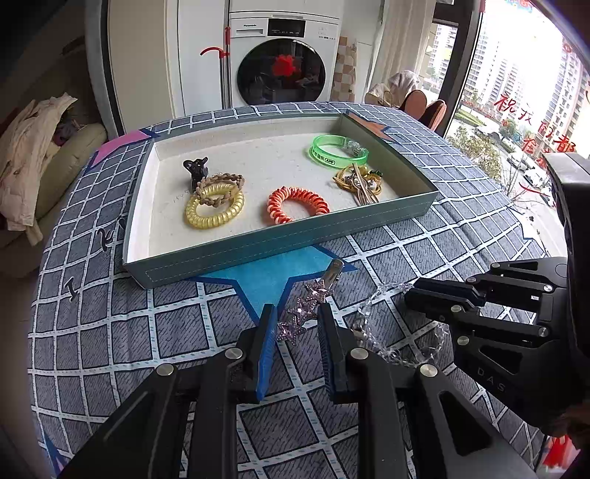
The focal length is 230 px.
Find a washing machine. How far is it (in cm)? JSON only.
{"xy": [302, 70], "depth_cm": 95.2}
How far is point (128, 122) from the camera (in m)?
0.678
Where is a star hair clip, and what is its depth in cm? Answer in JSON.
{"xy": [304, 311], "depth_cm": 13.0}
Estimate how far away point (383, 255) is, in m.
0.186
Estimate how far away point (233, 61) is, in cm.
82.0
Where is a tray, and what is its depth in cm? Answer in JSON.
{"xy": [267, 150], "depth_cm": 27.0}
